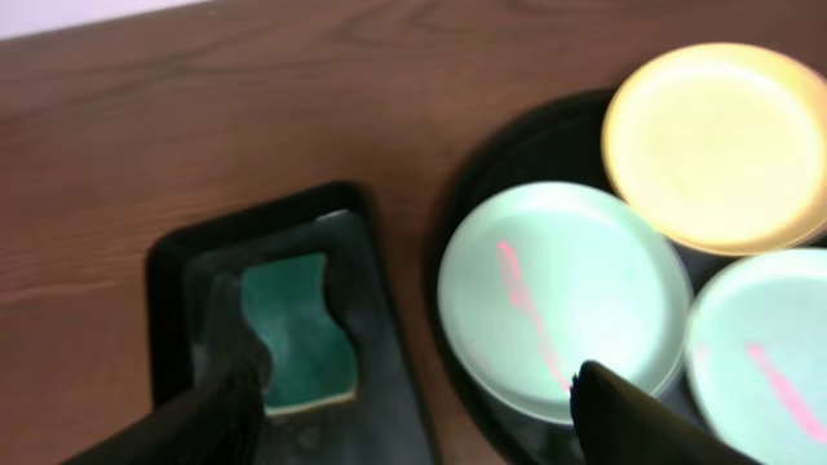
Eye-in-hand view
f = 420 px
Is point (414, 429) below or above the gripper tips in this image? Below
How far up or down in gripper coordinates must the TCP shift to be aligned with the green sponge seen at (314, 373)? 5.9 in down
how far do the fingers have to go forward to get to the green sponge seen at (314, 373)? 6.1 in
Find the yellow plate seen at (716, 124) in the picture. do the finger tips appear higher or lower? Lower
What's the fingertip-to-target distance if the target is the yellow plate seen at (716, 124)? 15.6 in
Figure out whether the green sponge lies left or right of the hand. Left
